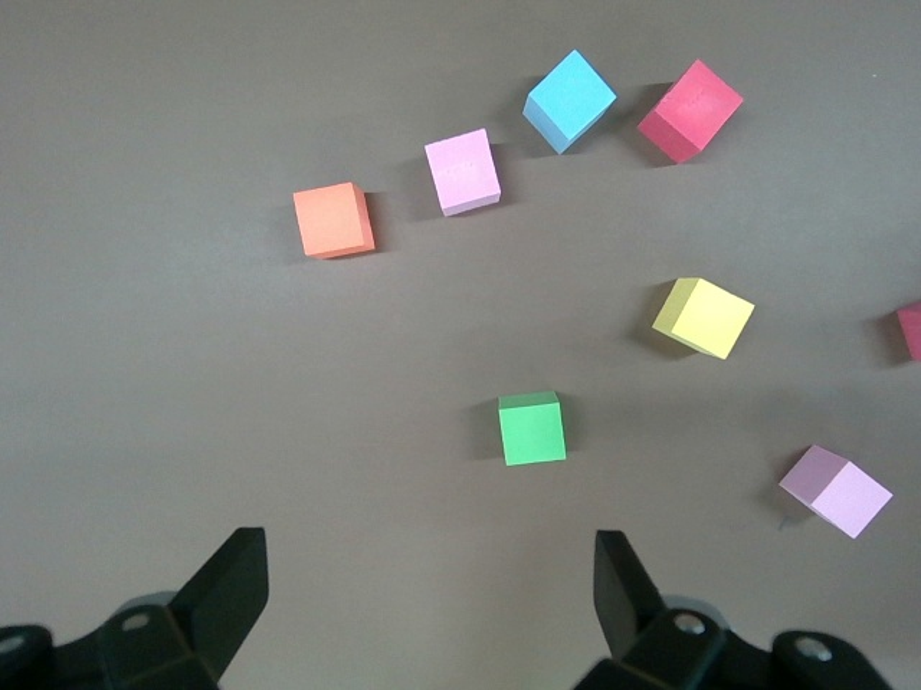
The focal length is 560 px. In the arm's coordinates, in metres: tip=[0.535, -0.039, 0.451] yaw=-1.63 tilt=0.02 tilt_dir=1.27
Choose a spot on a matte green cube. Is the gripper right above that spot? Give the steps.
Matte green cube: at (531, 427)
Where the gripper would land: (464, 372)
Offset right in the picture ≈ 0.067 m
Offset up in the picture ≈ -0.050 m
Picture right, in the arm's axes = (cos(yaw), sin(yaw)) = (cos(-1.63), sin(-1.63)) = (-0.059, -0.998)
Picture up, in the arm's axes = (-sin(yaw), cos(yaw)) = (0.998, -0.059)
Move = offset right × picture right + offset up × picture up = 0.067 × (-0.059, -0.998) + (-0.050) × (0.998, -0.059) = (-0.054, -0.064) m
Goal = tip + move = (0.535, -0.039) + (-0.054, -0.064) = (0.481, -0.103) m
Distance to move = √((-0.054)² + (-0.064)²) = 0.084 m
Lined up (within 0.02 m)? 0.084 ≥ 0.02, so no
